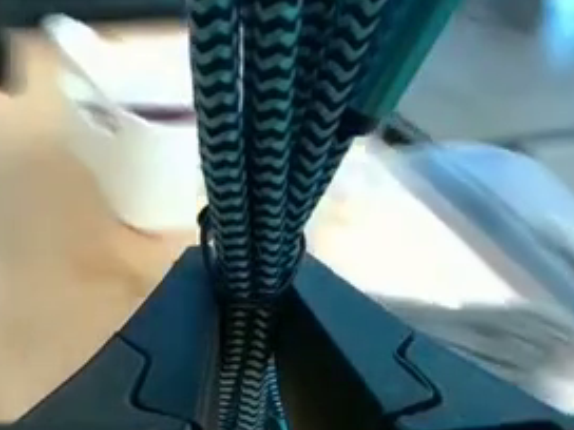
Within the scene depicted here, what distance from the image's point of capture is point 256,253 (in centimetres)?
8.9

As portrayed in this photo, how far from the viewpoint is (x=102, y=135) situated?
372 mm

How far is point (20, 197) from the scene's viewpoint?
1.315 ft

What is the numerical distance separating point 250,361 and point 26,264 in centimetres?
29.3

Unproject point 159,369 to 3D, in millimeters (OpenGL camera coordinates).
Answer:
(-13, -15, -68)

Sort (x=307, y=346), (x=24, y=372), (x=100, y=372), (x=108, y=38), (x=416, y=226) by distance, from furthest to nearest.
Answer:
(x=108, y=38) → (x=416, y=226) → (x=24, y=372) → (x=307, y=346) → (x=100, y=372)

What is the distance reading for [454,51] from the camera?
2.834 metres

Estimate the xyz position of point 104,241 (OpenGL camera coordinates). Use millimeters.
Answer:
(-105, -15, -387)

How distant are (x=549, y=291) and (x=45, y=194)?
0.965ft

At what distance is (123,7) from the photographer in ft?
1.985

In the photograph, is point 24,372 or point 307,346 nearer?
point 307,346

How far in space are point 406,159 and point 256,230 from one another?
0.448 m

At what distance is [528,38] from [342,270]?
117.27 inches

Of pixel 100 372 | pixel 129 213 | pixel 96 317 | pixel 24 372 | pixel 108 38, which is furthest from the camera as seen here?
pixel 108 38

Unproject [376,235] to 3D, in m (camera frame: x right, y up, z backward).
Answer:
(0.055, -0.012, -0.449)

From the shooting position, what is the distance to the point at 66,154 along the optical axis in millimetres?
442

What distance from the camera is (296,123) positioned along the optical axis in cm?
8.0

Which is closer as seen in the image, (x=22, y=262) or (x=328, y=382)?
(x=328, y=382)

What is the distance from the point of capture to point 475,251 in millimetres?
452

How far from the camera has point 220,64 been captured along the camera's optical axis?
73 mm

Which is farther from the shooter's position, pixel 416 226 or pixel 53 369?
pixel 416 226

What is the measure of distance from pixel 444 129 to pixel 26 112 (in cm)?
198.6

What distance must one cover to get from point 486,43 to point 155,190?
2842 millimetres
